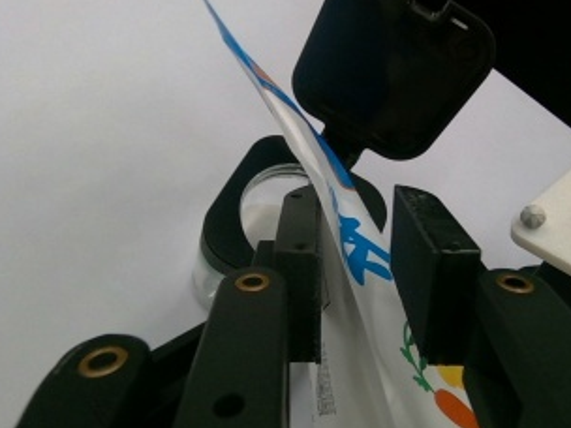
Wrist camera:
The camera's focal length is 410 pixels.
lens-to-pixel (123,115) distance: 27.8cm
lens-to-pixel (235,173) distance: 18.3cm
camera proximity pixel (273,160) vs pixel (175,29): pixel (273,160)
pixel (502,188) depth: 34.3cm
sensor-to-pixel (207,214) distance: 17.2cm
